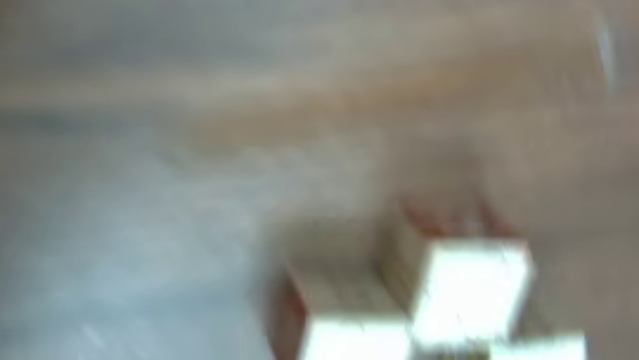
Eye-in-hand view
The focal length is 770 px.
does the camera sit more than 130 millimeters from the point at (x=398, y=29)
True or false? true
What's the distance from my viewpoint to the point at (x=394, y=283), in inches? 10 inches
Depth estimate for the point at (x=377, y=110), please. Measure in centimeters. 23 centimeters
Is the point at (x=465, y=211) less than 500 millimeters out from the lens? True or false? true
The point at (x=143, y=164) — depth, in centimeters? 21 centimeters
